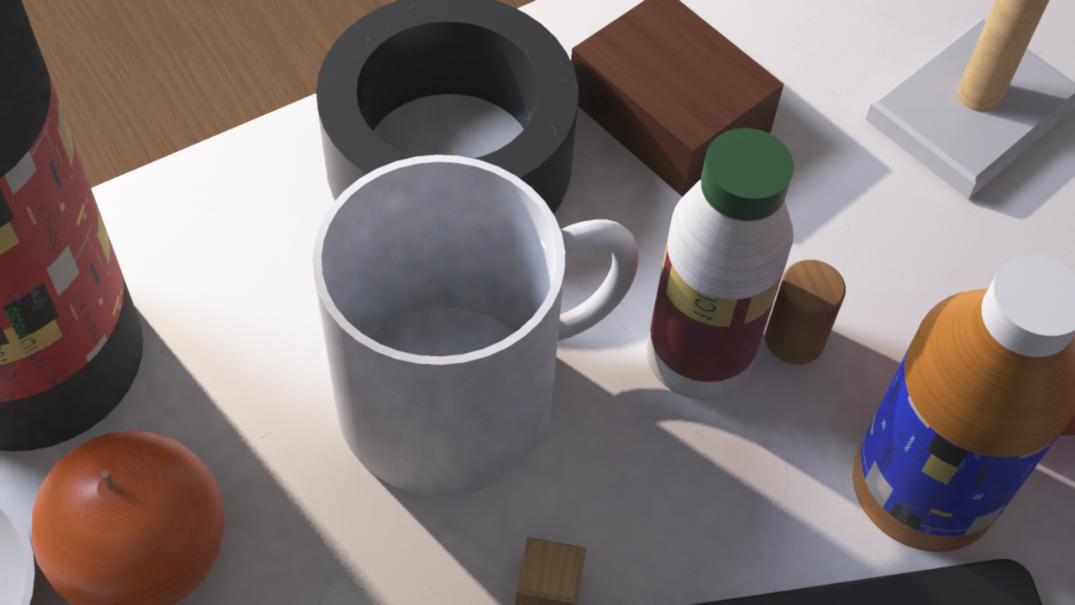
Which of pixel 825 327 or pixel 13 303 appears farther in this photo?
pixel 825 327

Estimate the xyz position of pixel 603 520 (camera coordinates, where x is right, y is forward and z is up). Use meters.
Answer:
(0.025, 0.562, -0.084)

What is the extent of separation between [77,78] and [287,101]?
0.27 metres

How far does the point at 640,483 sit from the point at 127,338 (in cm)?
20.8

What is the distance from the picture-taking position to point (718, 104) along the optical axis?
2.071ft

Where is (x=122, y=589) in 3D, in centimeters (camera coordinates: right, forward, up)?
(-14.0, 49.4, -9.7)

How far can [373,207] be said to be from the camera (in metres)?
0.53

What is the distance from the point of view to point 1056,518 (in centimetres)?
57.0

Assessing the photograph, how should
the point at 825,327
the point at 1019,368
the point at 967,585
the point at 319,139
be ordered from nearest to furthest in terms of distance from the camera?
the point at 1019,368 → the point at 967,585 → the point at 825,327 → the point at 319,139

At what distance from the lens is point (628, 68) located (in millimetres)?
640

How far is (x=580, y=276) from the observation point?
0.62m

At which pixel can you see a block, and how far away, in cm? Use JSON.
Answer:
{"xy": [550, 573], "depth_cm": 52.6}

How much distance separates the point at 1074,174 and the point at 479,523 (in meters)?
0.32

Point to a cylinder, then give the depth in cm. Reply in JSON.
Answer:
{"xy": [804, 312], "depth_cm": 56.8}

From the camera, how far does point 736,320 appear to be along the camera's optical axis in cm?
54.0

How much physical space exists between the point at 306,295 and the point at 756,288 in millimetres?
195

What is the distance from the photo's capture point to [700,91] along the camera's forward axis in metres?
0.64

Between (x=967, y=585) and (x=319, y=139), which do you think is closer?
(x=967, y=585)

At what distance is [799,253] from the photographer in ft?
2.07
